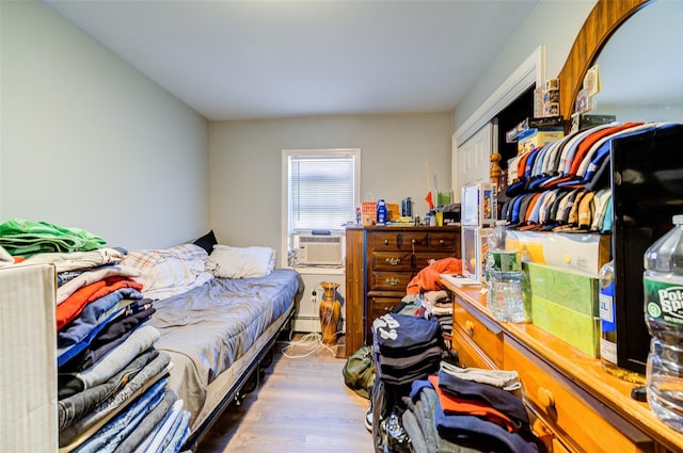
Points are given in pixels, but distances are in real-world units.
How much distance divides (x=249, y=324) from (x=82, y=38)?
2.09 m

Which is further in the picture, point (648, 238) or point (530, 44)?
point (530, 44)

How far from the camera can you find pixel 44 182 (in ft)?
4.91

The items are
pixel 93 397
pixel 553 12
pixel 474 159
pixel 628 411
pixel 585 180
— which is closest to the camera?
pixel 628 411

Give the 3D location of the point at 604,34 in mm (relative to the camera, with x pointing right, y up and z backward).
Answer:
(948, 692, -961)

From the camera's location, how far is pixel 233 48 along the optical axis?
1.81 m

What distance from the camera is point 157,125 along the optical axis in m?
2.34

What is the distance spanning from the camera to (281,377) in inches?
83.2

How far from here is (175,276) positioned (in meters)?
2.14

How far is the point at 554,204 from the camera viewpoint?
85 cm

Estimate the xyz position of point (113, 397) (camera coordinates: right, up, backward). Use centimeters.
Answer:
(-60, -45, -70)

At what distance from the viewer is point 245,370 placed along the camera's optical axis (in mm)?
1641

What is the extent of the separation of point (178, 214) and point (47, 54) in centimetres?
142

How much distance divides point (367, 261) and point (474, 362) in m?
1.34

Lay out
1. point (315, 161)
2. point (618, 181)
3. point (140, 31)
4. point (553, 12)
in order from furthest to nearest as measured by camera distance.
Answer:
point (315, 161), point (140, 31), point (553, 12), point (618, 181)

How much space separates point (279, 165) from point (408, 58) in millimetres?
1755

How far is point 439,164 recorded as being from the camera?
9.53 feet

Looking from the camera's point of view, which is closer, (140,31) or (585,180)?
(585,180)

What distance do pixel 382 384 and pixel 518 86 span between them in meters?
1.86

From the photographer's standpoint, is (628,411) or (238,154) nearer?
(628,411)

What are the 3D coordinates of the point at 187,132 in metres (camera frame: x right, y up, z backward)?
(-1.59, 0.97, -2.75)

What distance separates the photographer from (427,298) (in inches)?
60.7

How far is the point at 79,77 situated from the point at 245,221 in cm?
181
